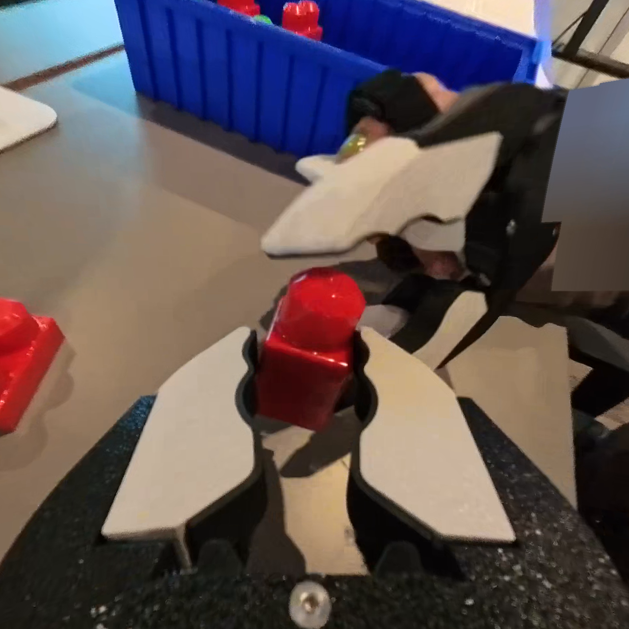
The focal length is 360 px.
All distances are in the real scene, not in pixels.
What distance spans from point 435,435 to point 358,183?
0.252 ft

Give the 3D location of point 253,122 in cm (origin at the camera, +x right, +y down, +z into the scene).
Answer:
(-6.5, -19.7, 40.0)

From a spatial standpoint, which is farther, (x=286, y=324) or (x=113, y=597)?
(x=286, y=324)

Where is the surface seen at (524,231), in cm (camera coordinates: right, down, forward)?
(9.2, -3.5, 16.5)

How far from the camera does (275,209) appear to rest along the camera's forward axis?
34.6 cm

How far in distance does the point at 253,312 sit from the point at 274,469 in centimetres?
11.5

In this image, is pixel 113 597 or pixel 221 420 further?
pixel 221 420

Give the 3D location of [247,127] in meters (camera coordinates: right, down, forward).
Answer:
(-0.074, -0.199, 0.413)

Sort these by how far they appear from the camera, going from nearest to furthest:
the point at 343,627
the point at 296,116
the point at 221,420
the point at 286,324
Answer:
the point at 343,627 < the point at 221,420 < the point at 286,324 < the point at 296,116

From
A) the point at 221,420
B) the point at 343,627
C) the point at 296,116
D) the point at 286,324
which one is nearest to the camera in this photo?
the point at 343,627

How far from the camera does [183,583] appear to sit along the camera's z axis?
0.153ft

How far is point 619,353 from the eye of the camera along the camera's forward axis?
39.0 centimetres

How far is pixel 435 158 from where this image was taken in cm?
12.5

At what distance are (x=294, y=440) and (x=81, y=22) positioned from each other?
2.164 ft

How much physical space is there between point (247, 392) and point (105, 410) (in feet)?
0.474

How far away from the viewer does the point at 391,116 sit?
141mm

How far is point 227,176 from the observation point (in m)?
0.366

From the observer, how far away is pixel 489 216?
0.532 feet

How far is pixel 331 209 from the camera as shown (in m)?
0.113

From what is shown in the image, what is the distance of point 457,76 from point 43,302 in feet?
1.784

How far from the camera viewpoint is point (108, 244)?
279 millimetres

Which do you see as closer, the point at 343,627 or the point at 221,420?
the point at 343,627

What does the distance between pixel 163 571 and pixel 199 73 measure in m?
0.447
